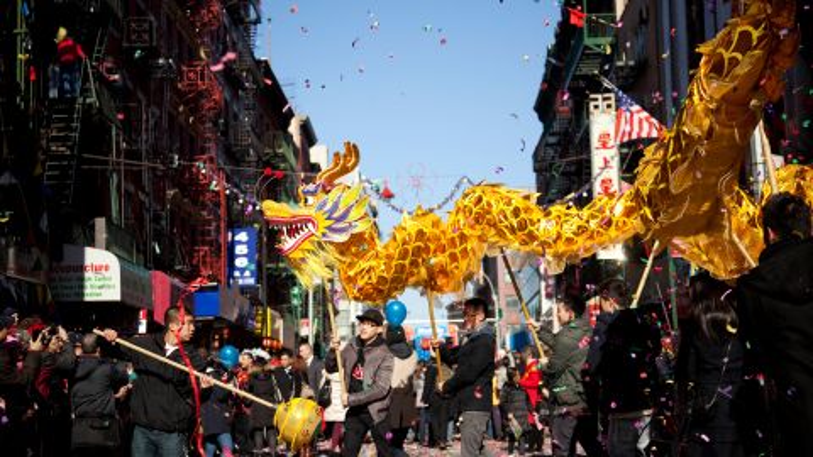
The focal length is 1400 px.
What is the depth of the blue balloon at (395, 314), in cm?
1690.6
